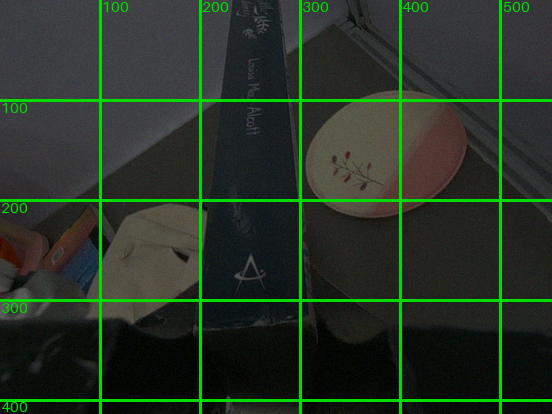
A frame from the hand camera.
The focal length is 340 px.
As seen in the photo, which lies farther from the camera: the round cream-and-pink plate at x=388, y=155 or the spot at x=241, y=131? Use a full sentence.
Given the round cream-and-pink plate at x=388, y=155 and the spot at x=241, y=131, the farther one from the lens is the round cream-and-pink plate at x=388, y=155.
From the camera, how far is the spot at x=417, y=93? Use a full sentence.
Along the camera's viewing axis, the spot at x=417, y=93 is 47.9 cm out.
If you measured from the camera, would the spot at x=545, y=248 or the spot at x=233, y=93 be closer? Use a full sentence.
Comparing the spot at x=545, y=248 with the spot at x=233, y=93, the nearer to the camera is the spot at x=233, y=93.
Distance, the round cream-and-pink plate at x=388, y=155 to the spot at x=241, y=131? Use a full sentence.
The distance separating the round cream-and-pink plate at x=388, y=155 and the spot at x=241, y=131 is roughly 40.2 cm.
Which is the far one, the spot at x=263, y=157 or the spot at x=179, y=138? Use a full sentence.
Out of the spot at x=263, y=157 and the spot at x=179, y=138, the one further from the camera is the spot at x=179, y=138.
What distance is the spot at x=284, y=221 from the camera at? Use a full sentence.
The range from the camera to the spot at x=284, y=221 is 7.2 cm.
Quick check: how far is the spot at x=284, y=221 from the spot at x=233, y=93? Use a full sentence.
The real-world distance between the spot at x=284, y=221 and the spot at x=233, y=93 is approximately 5.1 cm.
